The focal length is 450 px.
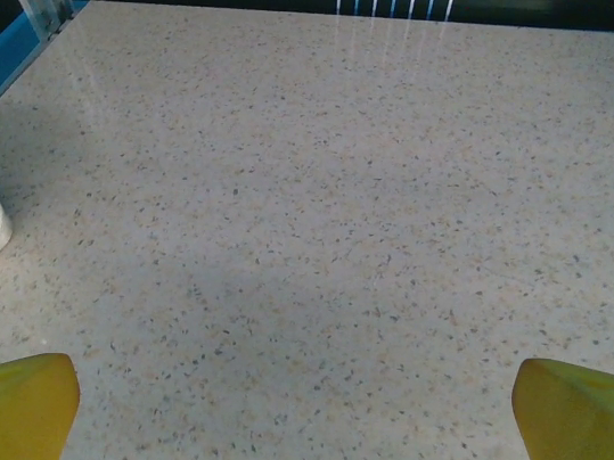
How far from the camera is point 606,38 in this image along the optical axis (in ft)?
1.365

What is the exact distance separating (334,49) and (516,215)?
22.3 cm

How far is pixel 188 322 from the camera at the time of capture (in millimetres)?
237

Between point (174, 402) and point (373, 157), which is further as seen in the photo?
point (373, 157)

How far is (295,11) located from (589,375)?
1.560 ft

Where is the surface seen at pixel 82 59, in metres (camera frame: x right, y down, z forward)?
(-0.206, -0.157, 0.393)

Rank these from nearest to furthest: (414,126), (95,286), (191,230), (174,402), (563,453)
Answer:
(563,453) < (174,402) < (95,286) < (191,230) < (414,126)

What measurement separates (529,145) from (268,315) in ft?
0.747

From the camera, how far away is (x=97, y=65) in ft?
1.267

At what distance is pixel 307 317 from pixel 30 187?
21.3cm

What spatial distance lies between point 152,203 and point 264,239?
0.267 ft

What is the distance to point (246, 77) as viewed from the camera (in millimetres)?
375

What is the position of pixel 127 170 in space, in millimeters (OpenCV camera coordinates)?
(-127, -42, 306)

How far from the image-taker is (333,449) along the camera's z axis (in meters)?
0.201

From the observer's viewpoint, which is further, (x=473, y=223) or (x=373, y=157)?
(x=373, y=157)

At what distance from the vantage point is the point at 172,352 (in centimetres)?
22.7

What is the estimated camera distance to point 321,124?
0.337m

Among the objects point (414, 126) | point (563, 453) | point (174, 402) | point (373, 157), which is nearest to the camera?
point (563, 453)

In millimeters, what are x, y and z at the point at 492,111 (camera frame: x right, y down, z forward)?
(145, -93, 349)

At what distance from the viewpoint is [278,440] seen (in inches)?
7.99

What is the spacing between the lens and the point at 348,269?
0.259 m

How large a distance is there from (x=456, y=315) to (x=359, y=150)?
5.34 inches

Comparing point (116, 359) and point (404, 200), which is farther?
point (404, 200)
